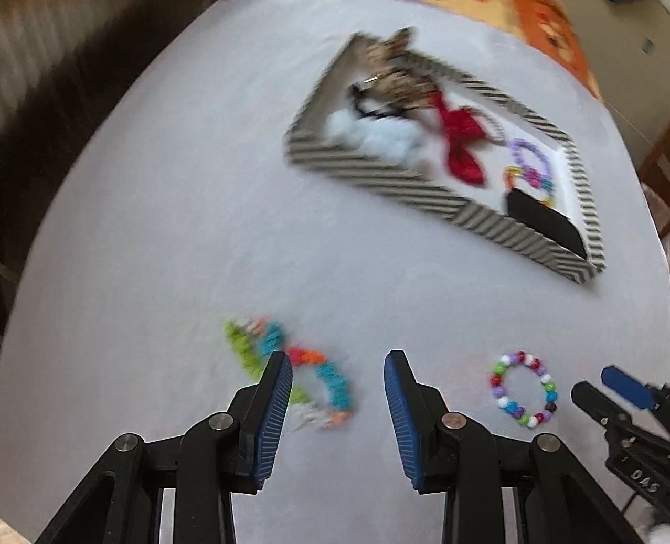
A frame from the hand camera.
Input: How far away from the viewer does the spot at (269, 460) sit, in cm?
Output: 7.5cm
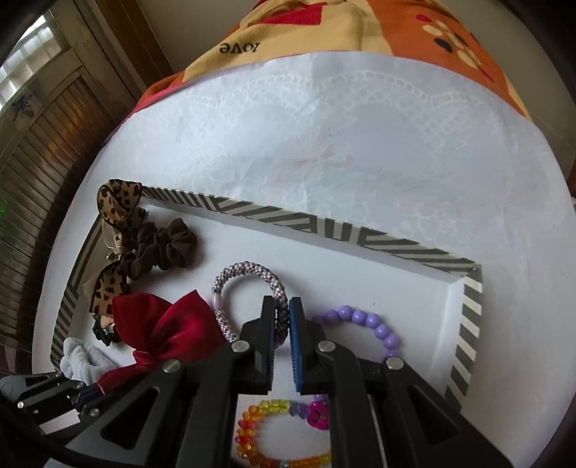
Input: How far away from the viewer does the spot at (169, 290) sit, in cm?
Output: 16.2cm
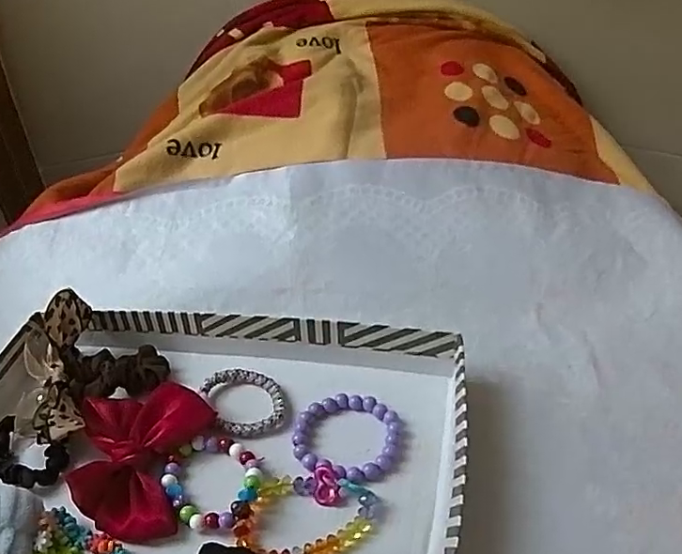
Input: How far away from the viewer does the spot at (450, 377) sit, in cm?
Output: 38.2cm
